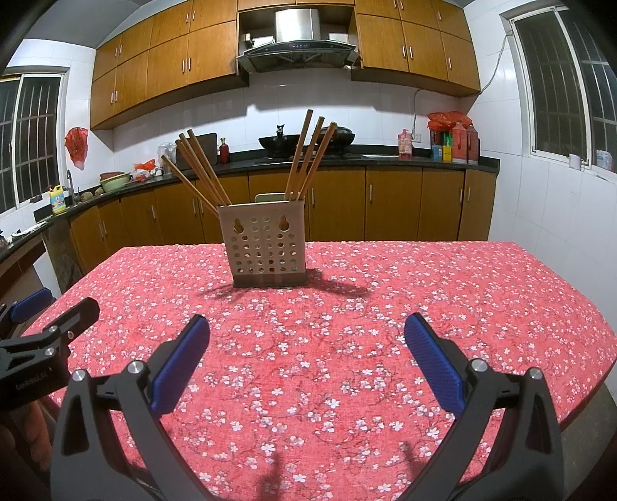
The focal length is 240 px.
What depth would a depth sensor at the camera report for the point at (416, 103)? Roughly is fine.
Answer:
Roughly 168 cm from the viewpoint.
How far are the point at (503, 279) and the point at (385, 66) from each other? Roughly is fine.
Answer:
I'd say 171 cm.
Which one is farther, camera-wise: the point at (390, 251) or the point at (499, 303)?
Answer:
The point at (390, 251) is further away.
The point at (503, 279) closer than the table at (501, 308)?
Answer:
no
